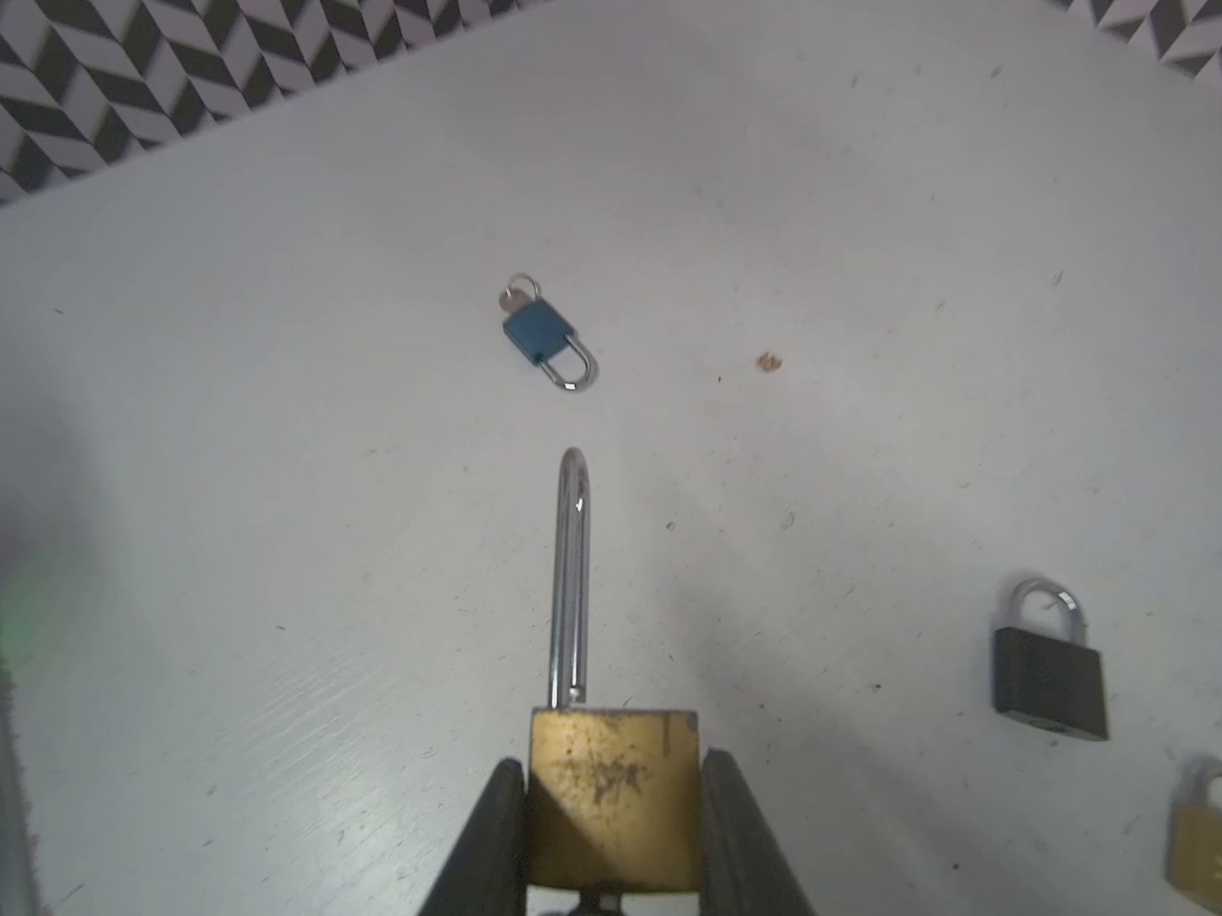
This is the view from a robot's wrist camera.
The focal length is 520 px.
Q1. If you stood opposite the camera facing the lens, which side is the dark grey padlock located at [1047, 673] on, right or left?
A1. left

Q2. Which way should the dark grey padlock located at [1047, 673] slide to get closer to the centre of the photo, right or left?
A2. left

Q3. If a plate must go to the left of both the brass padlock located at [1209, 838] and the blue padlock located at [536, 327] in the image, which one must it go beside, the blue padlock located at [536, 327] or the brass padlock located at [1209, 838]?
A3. the blue padlock

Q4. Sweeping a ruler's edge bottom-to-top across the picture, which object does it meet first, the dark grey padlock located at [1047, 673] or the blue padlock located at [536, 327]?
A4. the dark grey padlock

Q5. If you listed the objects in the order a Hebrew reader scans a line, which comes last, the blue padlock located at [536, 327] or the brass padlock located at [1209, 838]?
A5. the blue padlock

